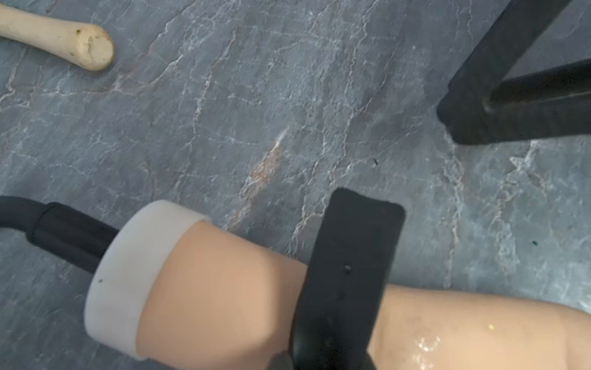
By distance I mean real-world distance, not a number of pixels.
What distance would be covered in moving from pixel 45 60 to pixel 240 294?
20.1 centimetres

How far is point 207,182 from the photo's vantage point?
175 mm

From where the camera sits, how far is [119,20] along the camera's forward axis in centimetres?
21.7

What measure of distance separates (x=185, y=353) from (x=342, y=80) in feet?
0.46

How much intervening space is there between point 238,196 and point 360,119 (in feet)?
0.23

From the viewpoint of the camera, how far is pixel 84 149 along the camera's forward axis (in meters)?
0.19

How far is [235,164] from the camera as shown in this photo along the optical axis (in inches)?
6.94

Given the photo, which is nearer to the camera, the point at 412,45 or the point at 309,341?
the point at 309,341

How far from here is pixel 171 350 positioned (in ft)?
0.35

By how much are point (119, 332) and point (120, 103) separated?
0.429 feet

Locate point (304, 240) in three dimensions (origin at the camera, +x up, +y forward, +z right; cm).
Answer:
(-2.4, 16.0, 0.4)

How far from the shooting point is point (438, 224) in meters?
0.15

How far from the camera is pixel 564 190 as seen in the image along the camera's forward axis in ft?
0.49

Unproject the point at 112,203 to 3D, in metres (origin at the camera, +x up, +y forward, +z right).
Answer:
(-0.008, 0.179, -0.092)

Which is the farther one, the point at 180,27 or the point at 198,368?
the point at 180,27

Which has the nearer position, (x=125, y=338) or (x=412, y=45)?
(x=125, y=338)

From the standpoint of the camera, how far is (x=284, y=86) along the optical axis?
18.7 cm

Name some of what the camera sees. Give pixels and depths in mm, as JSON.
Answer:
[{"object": "strap", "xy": [347, 278], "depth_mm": 87}, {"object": "white collar", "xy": [131, 278], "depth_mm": 107}]
